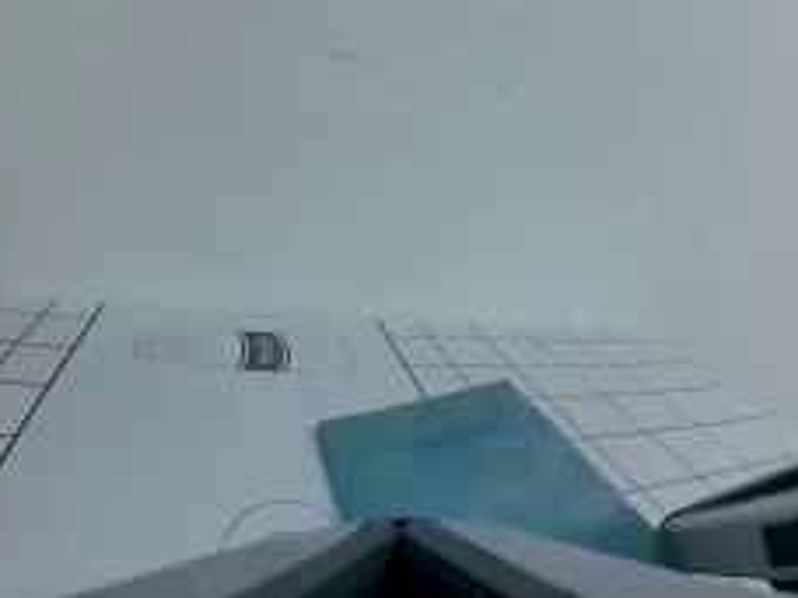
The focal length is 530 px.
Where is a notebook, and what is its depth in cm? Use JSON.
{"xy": [484, 456], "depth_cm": 32.3}
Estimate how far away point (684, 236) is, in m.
0.709
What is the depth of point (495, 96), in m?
0.566
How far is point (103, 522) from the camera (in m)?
0.240
